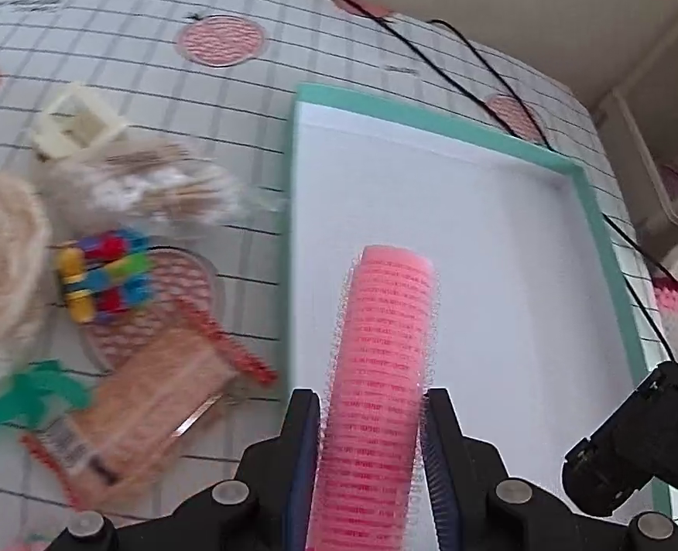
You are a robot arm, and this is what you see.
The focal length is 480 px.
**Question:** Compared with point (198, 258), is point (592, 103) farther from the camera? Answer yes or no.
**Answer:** Yes

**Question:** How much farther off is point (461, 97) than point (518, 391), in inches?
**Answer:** 4.8 inches

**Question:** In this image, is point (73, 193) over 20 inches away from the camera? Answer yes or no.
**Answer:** No

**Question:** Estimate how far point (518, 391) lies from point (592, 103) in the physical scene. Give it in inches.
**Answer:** 19.0 inches

